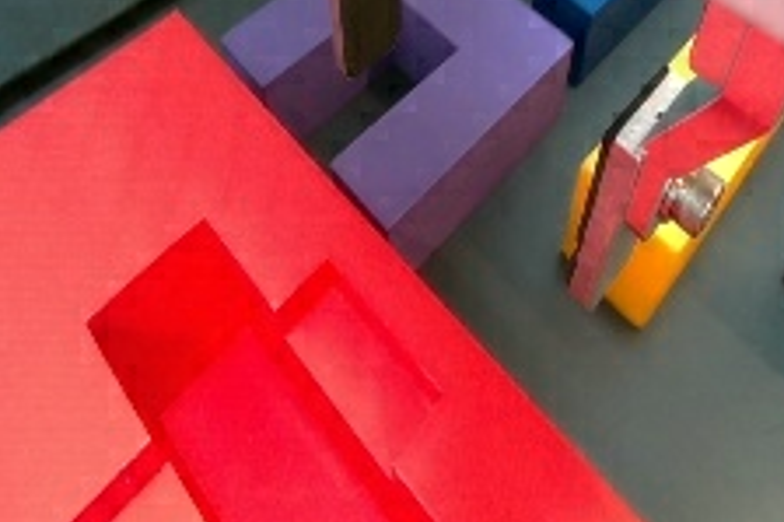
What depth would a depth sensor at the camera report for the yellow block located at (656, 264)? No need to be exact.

Somewhere near 173 mm.

